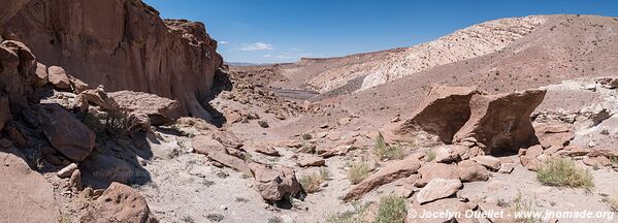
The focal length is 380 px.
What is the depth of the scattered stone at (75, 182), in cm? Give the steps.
Edge pixels: (74, 170), (76, 192)
True span ≈ 29.7 cm
Apparent span = sqrt((76 - 74)^2 + (192 - 170)^2) = 22 px
Distance from the camera = focal length * true span / apparent span = 380 * 29.7 / 22 = 513.0 cm
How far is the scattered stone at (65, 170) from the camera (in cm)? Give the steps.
Edge pixels: (57, 176), (77, 164)
True span ≈ 31.6 cm
Apparent span = sqrt((77 - 57)^2 + (176 - 164)^2) = 23 px
Distance from the camera = focal length * true span / apparent span = 380 * 31.6 / 23 = 522.1 cm
